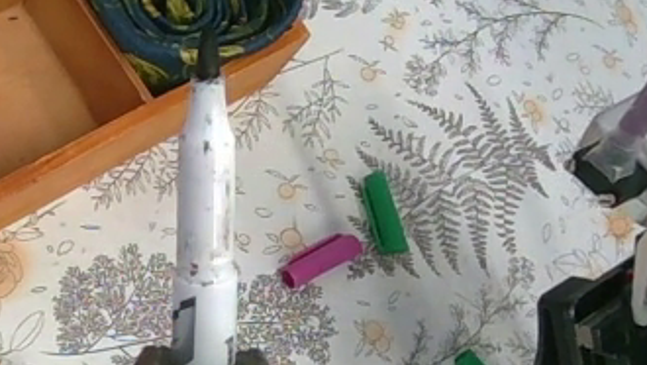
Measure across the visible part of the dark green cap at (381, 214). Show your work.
Physical span ~ 4.0 cm
Edge pixels: (369, 176), (394, 252)
Span in the image = sqrt((394 - 369)**2 + (252 - 176)**2) = 80 px
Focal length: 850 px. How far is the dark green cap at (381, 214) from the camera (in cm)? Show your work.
Depth = focal length * physical span / span in the image = 850 * 4.0 / 80 = 42.5 cm
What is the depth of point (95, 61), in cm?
36.1
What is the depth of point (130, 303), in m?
0.370
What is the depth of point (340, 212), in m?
0.421
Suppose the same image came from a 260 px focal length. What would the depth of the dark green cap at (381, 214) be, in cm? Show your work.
Depth = focal length * physical span / span in the image = 260 * 4.0 / 80 = 13.0 cm
